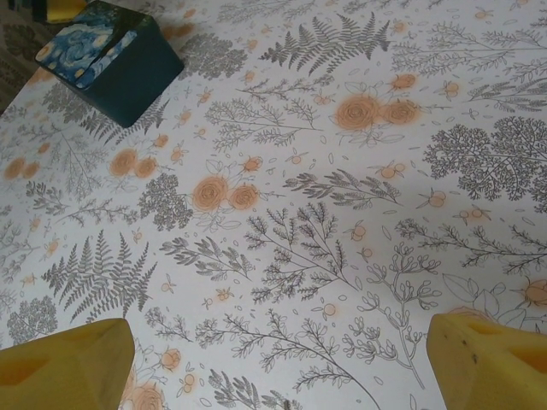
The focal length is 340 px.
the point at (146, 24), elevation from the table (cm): 7
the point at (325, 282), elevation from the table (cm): 0
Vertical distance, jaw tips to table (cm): 18
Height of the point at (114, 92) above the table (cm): 5
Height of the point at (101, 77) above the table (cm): 7
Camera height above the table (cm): 27
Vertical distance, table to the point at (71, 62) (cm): 8
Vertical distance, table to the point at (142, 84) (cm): 3
